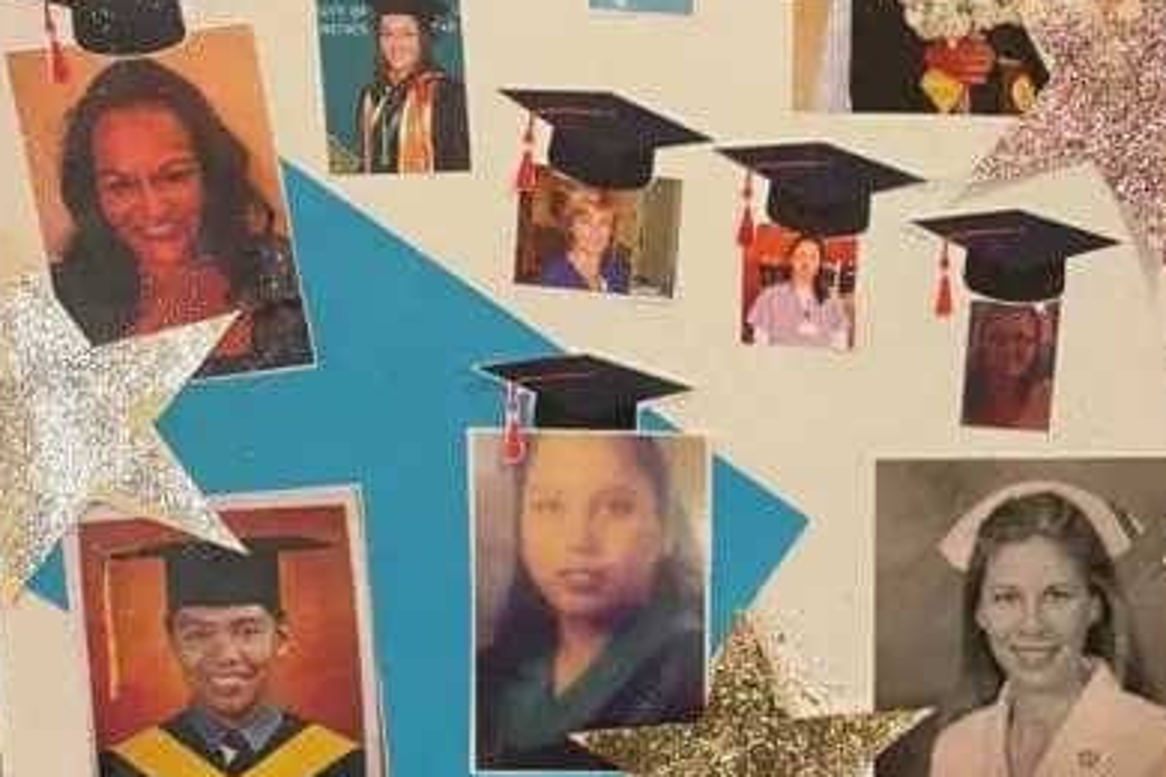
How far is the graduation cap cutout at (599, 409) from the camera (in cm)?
86.3
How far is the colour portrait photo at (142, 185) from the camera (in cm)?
83.8
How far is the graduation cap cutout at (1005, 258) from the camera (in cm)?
86.1
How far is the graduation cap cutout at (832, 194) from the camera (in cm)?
85.1
